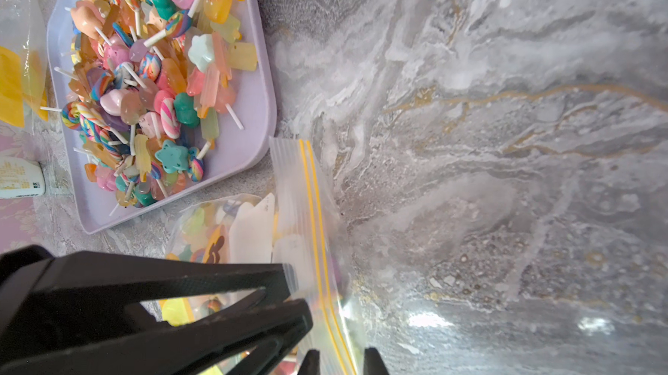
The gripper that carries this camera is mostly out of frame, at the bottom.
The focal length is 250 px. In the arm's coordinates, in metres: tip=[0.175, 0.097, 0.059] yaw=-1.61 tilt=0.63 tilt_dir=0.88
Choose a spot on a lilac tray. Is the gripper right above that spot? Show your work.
Lilac tray: at (242, 147)
Spot straight below the gripper: (389, 308)
Gap right in the image ≈ -0.113 m
Gap up in the image ≈ 0.092 m
Image right, in the arm's axes = (cos(yaw), sin(yaw)) = (cos(-1.61), sin(-1.61)) = (-0.039, -0.999)
Image up, in the arm's axes = (-sin(yaw), cos(yaw)) = (0.999, -0.039)
Move = gap right × image right + gap up × image up = -0.113 × (-0.039, -0.999) + 0.092 × (0.999, -0.039) = (0.096, 0.109) m
Goal = tip + move = (0.175, 0.097) + (0.096, 0.109) = (0.271, 0.206) m
Distance to move = √(0.096² + 0.109²) = 0.145 m
Lined up (within 0.02 m)? 0.145 ≥ 0.02, so no
